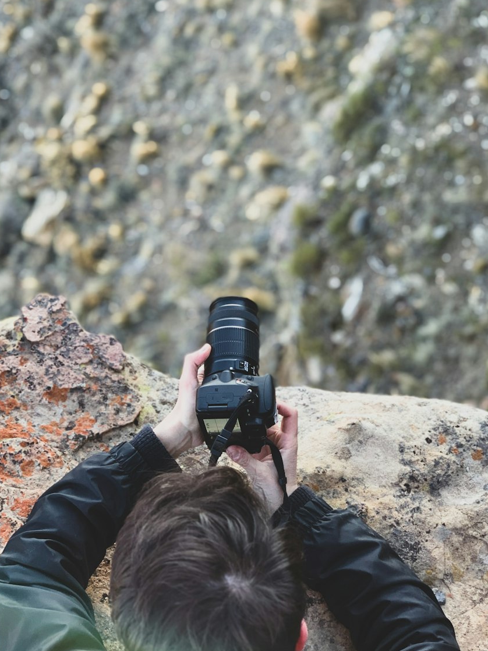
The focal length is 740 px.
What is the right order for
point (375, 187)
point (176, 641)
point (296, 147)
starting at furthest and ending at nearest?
1. point (296, 147)
2. point (375, 187)
3. point (176, 641)

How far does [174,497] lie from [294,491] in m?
0.58

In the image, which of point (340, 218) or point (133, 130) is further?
point (133, 130)

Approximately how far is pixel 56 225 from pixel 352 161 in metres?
4.22

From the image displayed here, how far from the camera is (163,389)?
2.76 metres

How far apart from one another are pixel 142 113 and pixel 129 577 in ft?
28.2

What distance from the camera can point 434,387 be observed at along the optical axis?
5.68 m

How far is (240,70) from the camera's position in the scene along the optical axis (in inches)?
347

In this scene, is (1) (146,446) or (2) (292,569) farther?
(1) (146,446)

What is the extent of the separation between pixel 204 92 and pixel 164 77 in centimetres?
71

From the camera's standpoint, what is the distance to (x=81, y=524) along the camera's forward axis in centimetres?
189

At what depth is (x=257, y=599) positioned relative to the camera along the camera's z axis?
53.4 inches

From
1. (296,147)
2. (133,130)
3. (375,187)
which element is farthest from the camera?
(133,130)

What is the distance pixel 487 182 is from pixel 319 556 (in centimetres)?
461

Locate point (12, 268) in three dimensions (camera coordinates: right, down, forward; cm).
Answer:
(-304, -74, 970)

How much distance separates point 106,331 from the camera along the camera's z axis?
844 cm

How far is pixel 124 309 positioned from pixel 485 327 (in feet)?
14.0

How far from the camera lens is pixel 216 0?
9200mm

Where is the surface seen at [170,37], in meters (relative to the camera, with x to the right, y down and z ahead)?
(-0.94, -3.71, 9.51)

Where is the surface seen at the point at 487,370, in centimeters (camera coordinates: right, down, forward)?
(177, 33, 545)

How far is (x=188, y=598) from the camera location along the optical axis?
4.39ft

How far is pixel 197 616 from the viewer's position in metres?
1.33

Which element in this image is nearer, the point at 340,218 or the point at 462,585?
the point at 462,585
